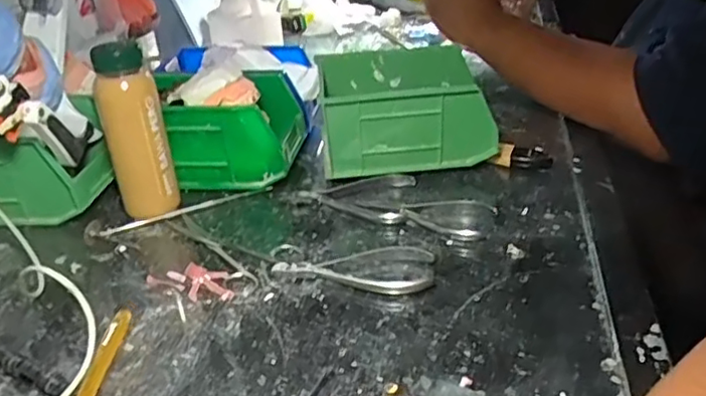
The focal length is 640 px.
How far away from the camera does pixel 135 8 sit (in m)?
0.788

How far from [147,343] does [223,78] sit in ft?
0.861

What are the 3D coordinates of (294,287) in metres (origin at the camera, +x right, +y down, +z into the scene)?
(-0.045, 0.068, 0.487)

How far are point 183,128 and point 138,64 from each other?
0.083m

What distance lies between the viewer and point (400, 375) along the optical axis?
1.305ft

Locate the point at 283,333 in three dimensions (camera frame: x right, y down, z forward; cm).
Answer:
(-4.8, 9.4, 44.3)

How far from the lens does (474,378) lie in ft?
1.279

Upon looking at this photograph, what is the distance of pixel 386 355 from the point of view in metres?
0.416

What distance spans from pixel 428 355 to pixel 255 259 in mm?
172

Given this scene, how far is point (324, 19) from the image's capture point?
1.164 meters

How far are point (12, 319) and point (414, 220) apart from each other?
320 mm

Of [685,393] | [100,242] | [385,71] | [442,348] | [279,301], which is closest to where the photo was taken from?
[685,393]

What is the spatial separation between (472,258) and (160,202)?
284 mm

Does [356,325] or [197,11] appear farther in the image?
[197,11]

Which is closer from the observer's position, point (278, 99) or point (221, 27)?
point (278, 99)

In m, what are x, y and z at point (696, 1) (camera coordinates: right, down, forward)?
(0.433, -0.248, 0.787)

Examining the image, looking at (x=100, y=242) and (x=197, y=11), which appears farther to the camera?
(x=197, y=11)

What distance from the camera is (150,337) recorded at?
17.66 inches

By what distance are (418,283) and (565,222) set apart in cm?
15.5

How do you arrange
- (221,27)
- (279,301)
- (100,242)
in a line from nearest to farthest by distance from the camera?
(279,301) → (100,242) → (221,27)

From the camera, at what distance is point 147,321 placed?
46.4 centimetres

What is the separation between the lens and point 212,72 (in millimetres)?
602

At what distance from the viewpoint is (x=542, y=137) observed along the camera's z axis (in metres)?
0.703
